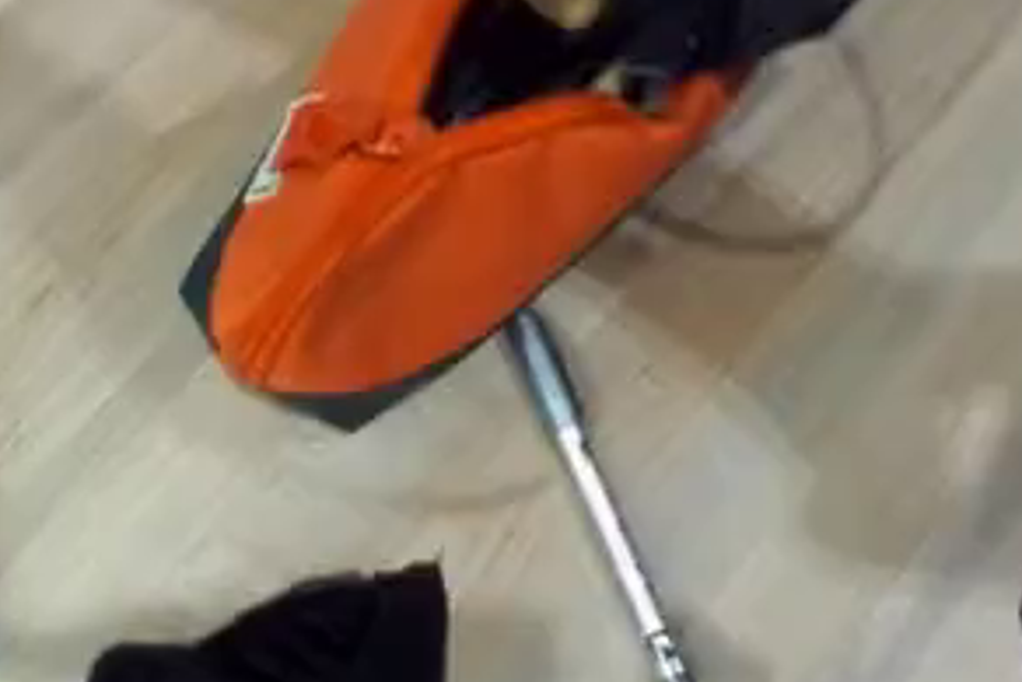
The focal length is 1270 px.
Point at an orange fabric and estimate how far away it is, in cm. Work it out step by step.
Position in the image: (407, 229)
Opposite edges: (315, 76), (540, 281)
Span in the image = √((540 - 315)² + (281 - 76)²) = 304 px
Physical span ≈ 9.3 cm
Depth = focal length × physical span / span in the image = 1270 × 9.3 / 304 = 38.9 cm
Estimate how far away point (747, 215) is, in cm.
46.2
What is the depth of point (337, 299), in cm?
36.5
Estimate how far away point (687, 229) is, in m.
0.458
